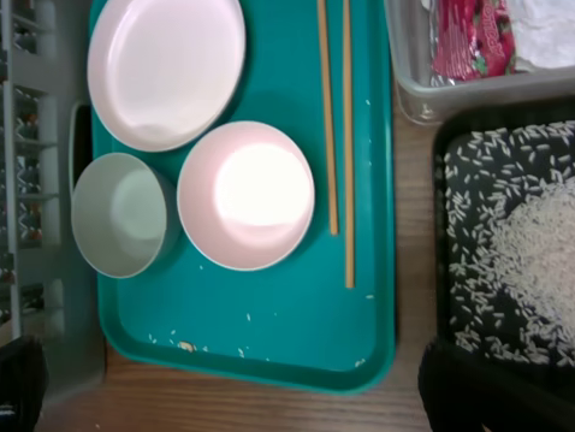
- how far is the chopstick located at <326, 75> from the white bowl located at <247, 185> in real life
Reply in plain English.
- A straight line from the white bowl located at <247, 185> to the chopstick located at <326, 75> would be 115 millimetres long.
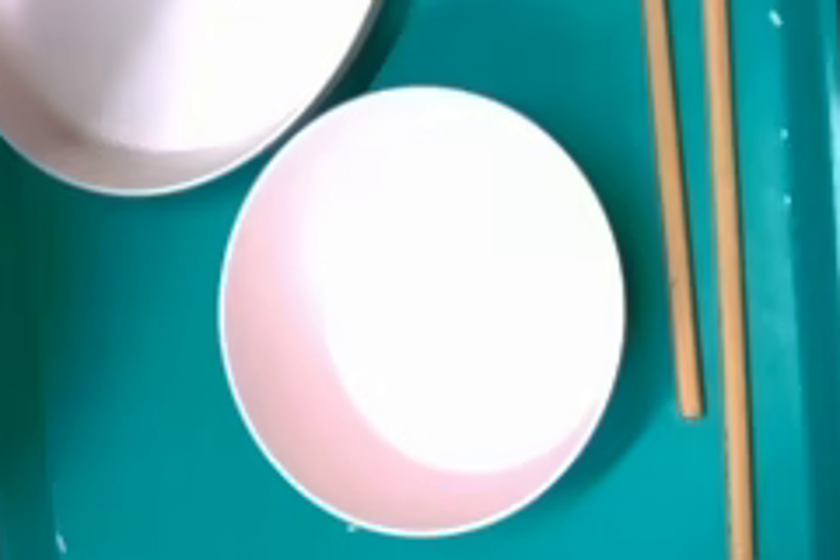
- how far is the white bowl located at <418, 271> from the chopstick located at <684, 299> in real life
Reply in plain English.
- A straight line from the chopstick located at <684, 299> to the white bowl located at <418, 271> would be 82 millimetres long.
